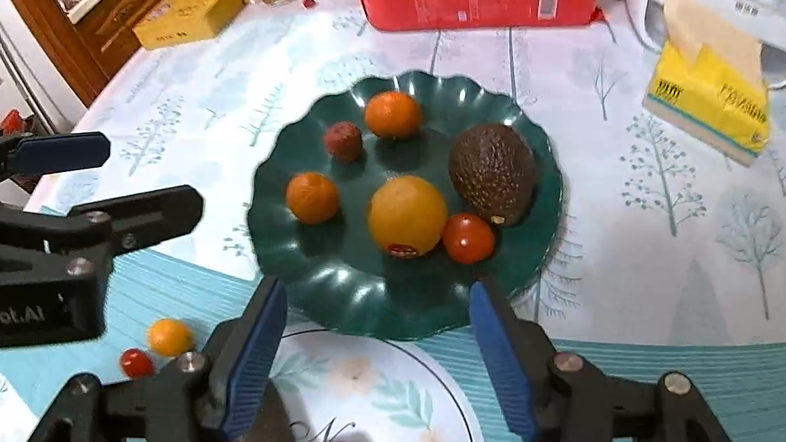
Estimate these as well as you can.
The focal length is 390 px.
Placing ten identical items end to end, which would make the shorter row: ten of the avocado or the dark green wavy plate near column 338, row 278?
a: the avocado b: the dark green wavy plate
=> a
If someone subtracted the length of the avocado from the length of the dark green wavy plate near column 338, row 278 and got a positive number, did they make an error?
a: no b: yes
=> a
